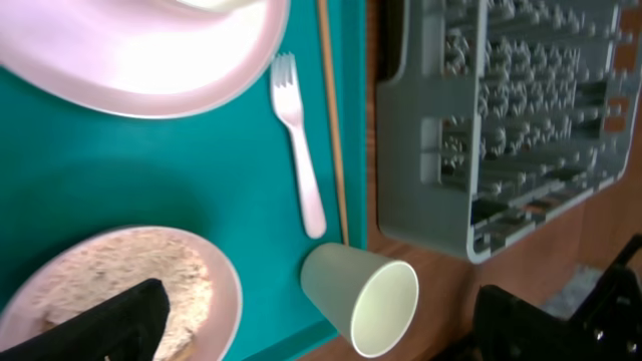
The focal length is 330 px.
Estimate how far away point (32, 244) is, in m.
0.19
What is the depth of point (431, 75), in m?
0.28
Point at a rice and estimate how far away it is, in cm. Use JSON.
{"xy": [143, 254], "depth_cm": 21.1}
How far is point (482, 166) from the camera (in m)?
0.41
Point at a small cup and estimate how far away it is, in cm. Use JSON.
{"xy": [359, 285], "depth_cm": 23.8}
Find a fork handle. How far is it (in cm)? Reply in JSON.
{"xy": [313, 212], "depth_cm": 29.2}
